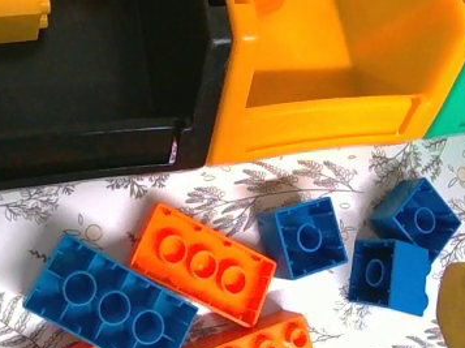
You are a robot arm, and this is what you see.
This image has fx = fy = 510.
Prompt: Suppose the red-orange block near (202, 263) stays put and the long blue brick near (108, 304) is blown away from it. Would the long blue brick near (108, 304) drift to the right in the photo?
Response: No.

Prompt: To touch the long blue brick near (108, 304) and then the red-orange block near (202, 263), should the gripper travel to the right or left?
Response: Right.

